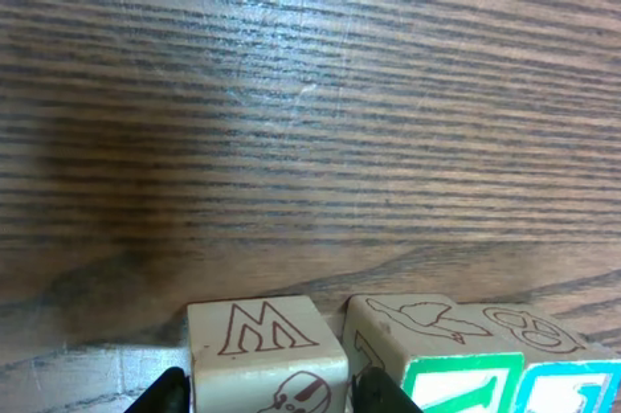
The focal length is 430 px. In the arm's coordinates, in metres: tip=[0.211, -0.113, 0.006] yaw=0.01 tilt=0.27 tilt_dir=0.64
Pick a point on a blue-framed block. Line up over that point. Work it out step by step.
Blue-framed block: at (567, 396)
Going straight down, the gripper lands at: (264, 391)
Offset right in the image ≈ 0.070 m
Offset up in the image ≈ -0.004 m
Image right, in the arm's axes = (cos(yaw), sin(yaw)) = (cos(0.01), sin(0.01)) = (1.000, 0.010)
Image up, in the arm's axes = (-sin(yaw), cos(yaw)) = (-0.010, 1.000)
Move = offset right × image right + offset up × image up = 0.070 × (1.000, 0.010) + (-0.004) × (-0.010, 1.000) = (0.070, -0.003) m
Goal = tip + move = (0.211, -0.113) + (0.070, -0.003) = (0.281, -0.116) m
Length of the move = √(0.070² + (-0.003)²) = 0.070 m
Lined up already (within 0.02 m)? 0.070 ≥ 0.02, so no
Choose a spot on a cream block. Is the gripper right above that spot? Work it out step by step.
Cream block: at (266, 384)
Going straight down, the gripper lands at: (264, 391)
Offset right in the image ≈ -0.003 m
Offset up in the image ≈ 0.010 m
Image right, in the arm's axes = (cos(yaw), sin(yaw)) = (cos(0.01), sin(0.01)) = (1.000, 0.010)
Image up, in the arm's axes = (-sin(yaw), cos(yaw)) = (-0.010, 1.000)
Move = offset right × image right + offset up × image up = -0.003 × (1.000, 0.010) + 0.010 × (-0.010, 1.000) = (-0.003, 0.010) m
Goal = tip + move = (0.211, -0.113) + (-0.003, 0.010) = (0.208, -0.103) m
Length of the move = √((-0.003)² + 0.010²) = 0.010 m
Lined up (within 0.02 m)? 0.010 < 0.02, so yes
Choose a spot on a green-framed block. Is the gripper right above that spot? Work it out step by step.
Green-framed block: at (446, 384)
Going straight down, the gripper lands at: (264, 391)
Offset right in the image ≈ 0.036 m
Offset up in the image ≈ 0.005 m
Image right, in the arm's axes = (cos(yaw), sin(yaw)) = (cos(0.01), sin(0.01)) = (1.000, 0.010)
Image up, in the arm's axes = (-sin(yaw), cos(yaw)) = (-0.010, 1.000)
Move = offset right × image right + offset up × image up = 0.036 × (1.000, 0.010) + 0.005 × (-0.010, 1.000) = (0.036, 0.005) m
Goal = tip + move = (0.211, -0.113) + (0.036, 0.005) = (0.247, -0.108) m
Length of the move = √(0.036² + 0.005²) = 0.036 m
Lined up (within 0.02 m)? 0.036 ≥ 0.02, so no
